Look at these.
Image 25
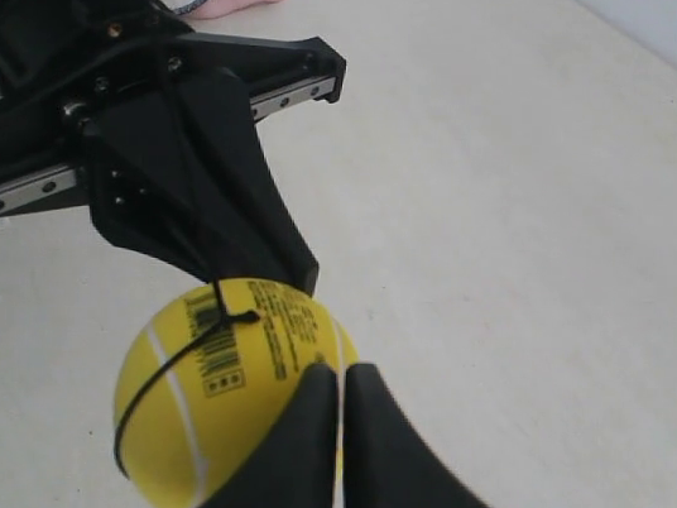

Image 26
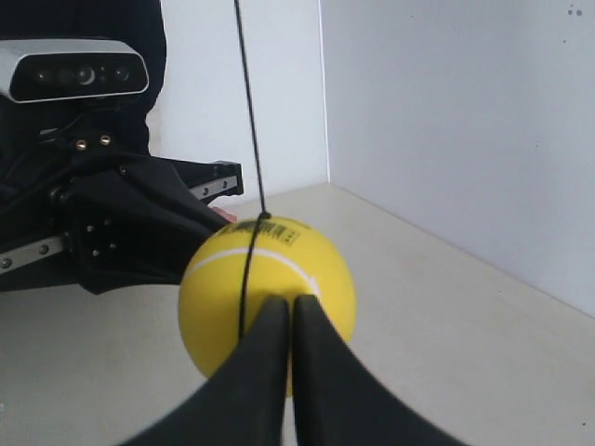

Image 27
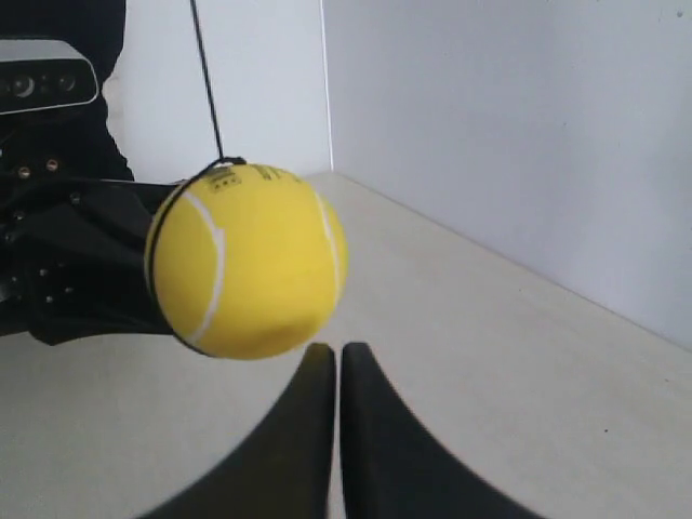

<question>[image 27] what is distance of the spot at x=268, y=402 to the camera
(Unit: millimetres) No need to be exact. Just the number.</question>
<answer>437</answer>
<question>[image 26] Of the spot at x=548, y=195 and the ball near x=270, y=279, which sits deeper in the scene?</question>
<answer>spot at x=548, y=195</answer>
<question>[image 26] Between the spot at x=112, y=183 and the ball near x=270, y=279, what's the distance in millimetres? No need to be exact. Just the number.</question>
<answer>132</answer>
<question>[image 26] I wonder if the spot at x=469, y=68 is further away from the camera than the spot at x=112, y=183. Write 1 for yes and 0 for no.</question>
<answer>1</answer>
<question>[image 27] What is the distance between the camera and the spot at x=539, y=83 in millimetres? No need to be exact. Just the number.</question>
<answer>522</answer>
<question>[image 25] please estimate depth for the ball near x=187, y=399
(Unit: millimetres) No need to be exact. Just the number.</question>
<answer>115</answer>
